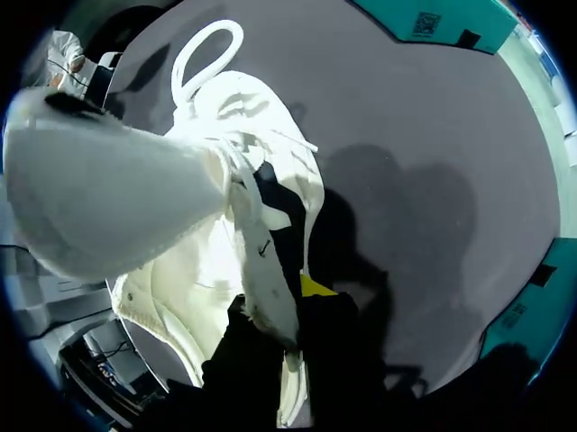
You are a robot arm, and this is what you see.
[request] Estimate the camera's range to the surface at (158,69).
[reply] Somewhere near 22.0 centimetres.
